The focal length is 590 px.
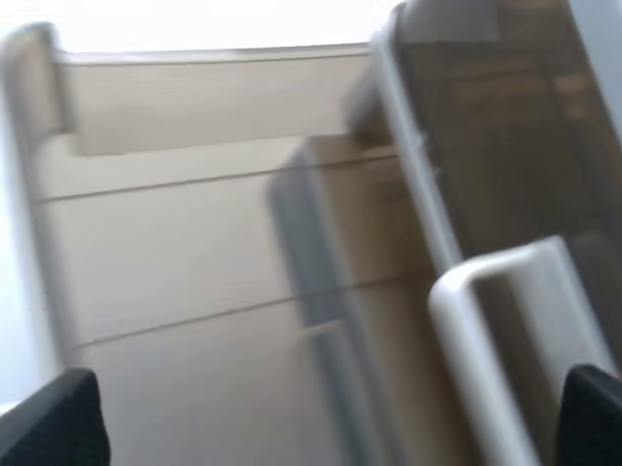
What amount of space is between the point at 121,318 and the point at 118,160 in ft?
0.308

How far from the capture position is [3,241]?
13.40 inches

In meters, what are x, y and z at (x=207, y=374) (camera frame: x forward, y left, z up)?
(0.348, 0.062, -0.082)

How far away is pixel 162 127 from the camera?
1.204ft

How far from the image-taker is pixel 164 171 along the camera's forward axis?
0.362 metres

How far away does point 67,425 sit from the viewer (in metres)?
0.101

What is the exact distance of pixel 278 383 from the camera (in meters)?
0.358

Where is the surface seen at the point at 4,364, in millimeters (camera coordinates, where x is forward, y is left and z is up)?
(331, 171, -72)

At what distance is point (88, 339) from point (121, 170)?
0.328ft

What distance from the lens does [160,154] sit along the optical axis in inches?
14.30

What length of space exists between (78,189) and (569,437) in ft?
0.995

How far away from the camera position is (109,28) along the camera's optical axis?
367 mm

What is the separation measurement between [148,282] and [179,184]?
6.3cm

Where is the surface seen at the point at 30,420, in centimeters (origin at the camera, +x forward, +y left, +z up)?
(10.1, 4.8, -3.2)

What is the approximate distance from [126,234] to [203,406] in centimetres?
11.0

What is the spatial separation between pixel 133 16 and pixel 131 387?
22.6cm

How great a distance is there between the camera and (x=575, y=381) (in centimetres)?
11.2

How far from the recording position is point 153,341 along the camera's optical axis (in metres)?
0.342
